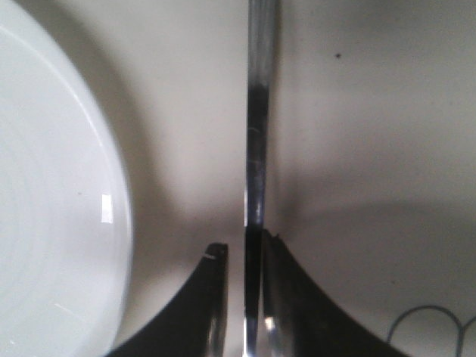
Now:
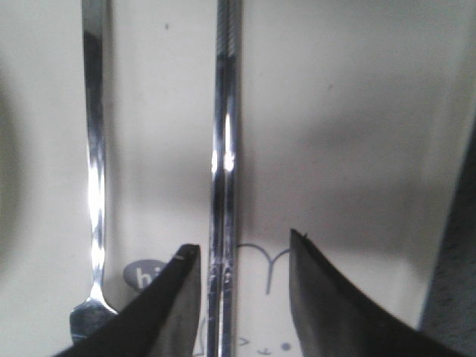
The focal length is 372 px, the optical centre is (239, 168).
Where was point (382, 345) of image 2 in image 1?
on the gripper
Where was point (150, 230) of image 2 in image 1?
hidden
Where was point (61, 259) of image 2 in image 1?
hidden
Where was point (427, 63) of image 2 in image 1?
out of view
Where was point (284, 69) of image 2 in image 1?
out of view
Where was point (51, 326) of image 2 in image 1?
out of view
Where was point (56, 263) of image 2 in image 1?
hidden
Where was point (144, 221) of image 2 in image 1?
hidden
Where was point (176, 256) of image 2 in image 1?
on the gripper
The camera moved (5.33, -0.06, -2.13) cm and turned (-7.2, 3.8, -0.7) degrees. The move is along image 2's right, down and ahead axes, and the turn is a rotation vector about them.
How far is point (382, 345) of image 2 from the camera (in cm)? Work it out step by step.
Same point in image 1: it moves with the camera, so can't triangulate
Estimated depth ≈ 6.3 cm
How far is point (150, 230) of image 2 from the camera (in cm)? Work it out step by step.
Same point in image 1: hidden, so can't triangulate
Estimated depth ≈ 16.3 cm
